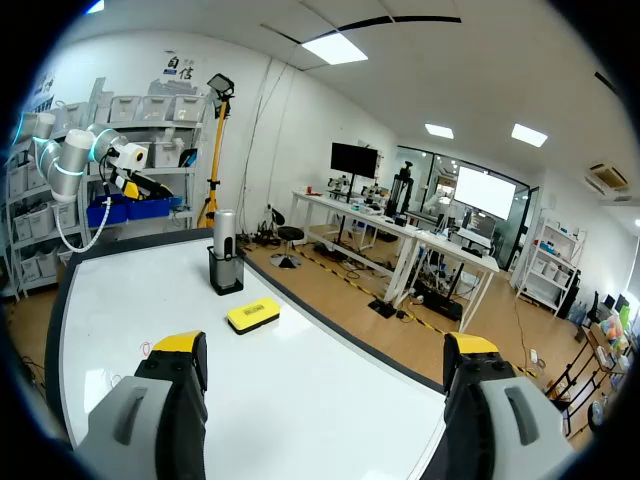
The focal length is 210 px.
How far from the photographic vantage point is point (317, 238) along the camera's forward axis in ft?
9.618

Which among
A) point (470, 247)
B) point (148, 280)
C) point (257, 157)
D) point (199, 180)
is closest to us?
point (148, 280)

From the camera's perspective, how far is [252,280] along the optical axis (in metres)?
0.540

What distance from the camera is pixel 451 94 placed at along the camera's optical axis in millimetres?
2022

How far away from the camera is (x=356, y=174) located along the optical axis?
8.139 ft

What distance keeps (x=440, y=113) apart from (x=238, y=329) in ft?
13.631

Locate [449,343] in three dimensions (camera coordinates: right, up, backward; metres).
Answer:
(0.059, -0.047, -0.080)

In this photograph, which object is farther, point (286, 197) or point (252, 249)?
point (286, 197)

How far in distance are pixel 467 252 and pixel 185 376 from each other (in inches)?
75.17

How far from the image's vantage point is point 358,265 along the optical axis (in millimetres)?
2709

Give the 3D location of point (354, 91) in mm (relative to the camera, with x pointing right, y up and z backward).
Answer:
(512, 2701, -2974)

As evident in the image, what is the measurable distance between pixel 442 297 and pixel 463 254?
905 mm

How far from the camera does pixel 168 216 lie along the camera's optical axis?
1.511 metres

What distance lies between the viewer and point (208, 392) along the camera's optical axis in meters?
0.219

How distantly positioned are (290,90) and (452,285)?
332.6 centimetres

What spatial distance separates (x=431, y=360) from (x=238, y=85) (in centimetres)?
344.7

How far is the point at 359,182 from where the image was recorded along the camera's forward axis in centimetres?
375.7

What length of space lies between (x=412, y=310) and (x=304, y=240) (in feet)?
5.979

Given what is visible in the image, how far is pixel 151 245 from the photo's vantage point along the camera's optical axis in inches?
21.79

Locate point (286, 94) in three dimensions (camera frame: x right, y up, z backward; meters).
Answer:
(-0.558, 2.160, -2.432)

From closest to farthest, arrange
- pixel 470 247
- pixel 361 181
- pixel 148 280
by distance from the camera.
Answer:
pixel 148 280 → pixel 470 247 → pixel 361 181

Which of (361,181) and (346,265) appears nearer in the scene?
(346,265)

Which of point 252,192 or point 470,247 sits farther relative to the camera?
point 252,192
